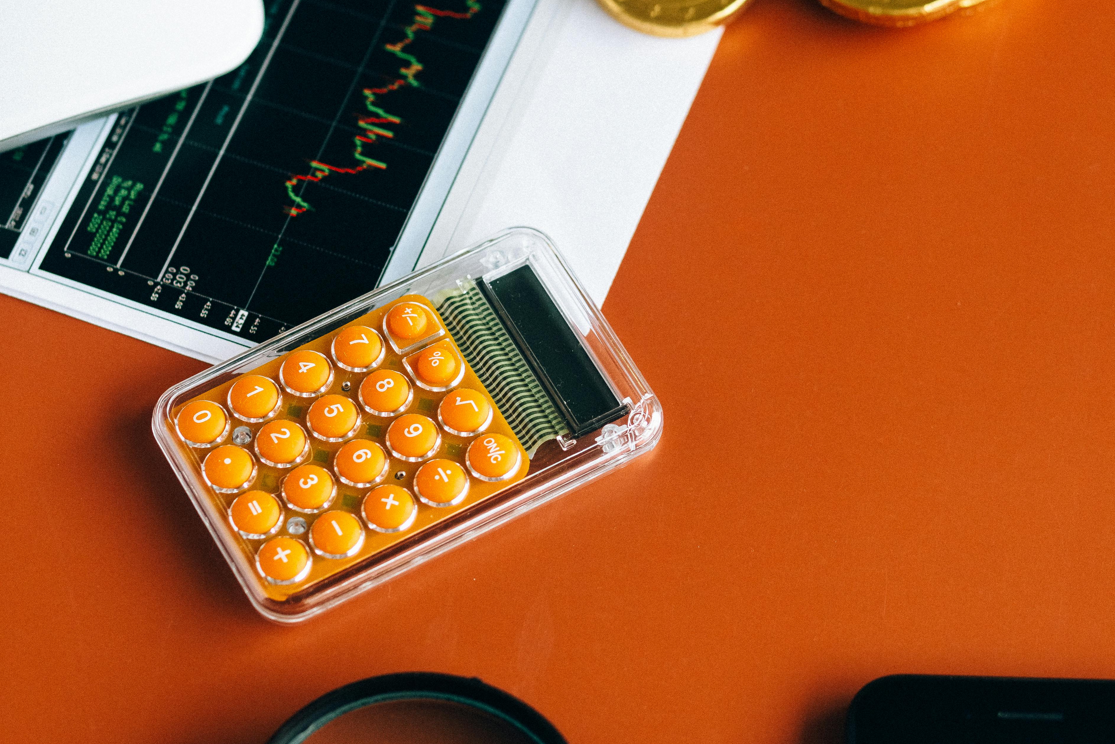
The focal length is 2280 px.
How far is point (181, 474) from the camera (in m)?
0.458
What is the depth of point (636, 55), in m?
0.498
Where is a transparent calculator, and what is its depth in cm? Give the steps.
Location: (404, 425)
Endpoints: (198, 510), (614, 336)
Apparent size = √((614 - 198)² + (510 - 336)²) = 451 px
Physical size ≈ 9.1 cm
Depth = focal length · physical size / apparent size = 2280 · 9.1 / 451 = 46.0 cm
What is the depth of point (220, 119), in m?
0.492
